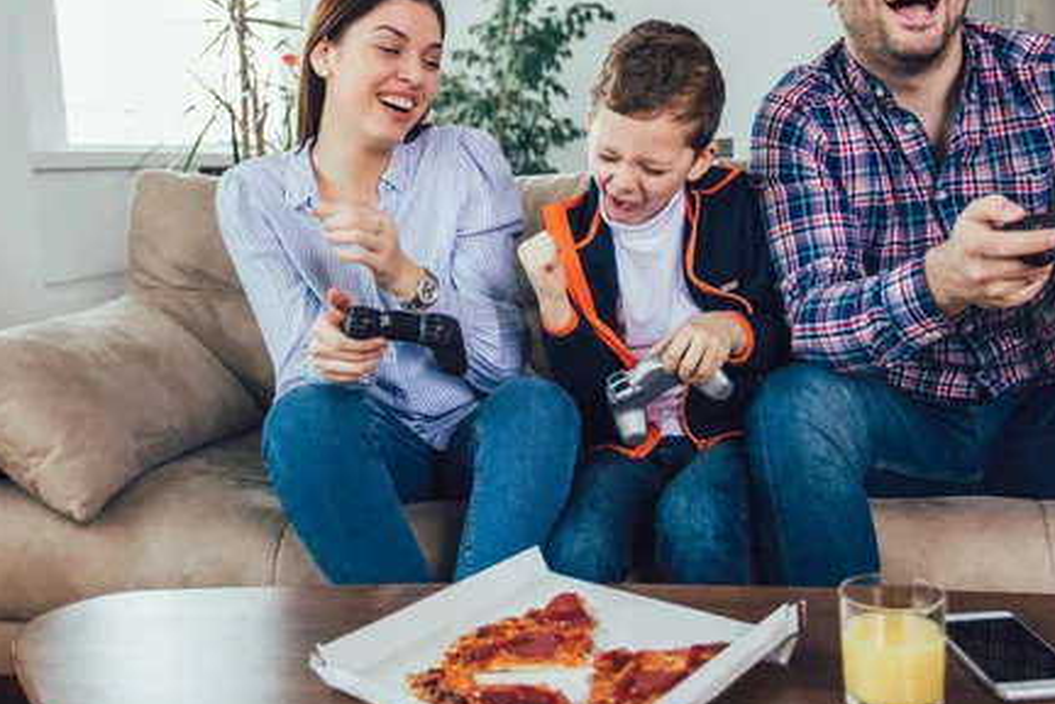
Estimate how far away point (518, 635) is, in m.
0.84
